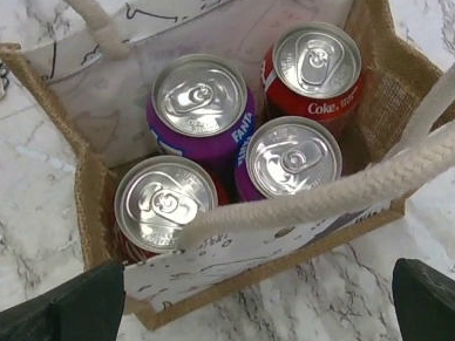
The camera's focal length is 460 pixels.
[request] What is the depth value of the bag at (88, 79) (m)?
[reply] Approx. 0.256m
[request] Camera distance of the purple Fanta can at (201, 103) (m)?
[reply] Approx. 0.262m
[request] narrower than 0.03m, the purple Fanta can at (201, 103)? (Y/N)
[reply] N
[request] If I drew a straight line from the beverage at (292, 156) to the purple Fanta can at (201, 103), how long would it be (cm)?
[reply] Approx. 6.0cm
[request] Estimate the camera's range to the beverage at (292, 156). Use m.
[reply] Approx. 0.258m
